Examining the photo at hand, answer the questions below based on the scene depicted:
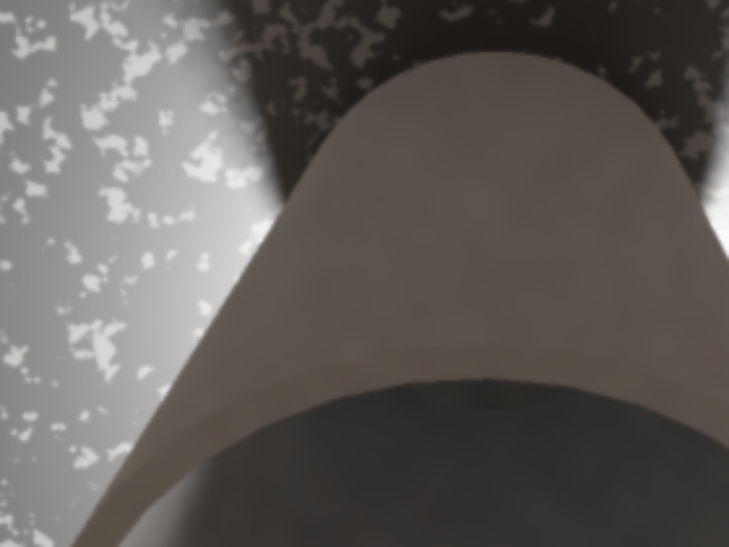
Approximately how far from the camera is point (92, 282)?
264 mm

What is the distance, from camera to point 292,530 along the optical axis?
22.5 cm

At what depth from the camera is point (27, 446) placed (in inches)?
10.85

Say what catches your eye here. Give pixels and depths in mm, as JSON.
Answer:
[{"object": "cup", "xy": [477, 506], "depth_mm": 245}]

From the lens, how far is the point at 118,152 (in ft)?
0.841
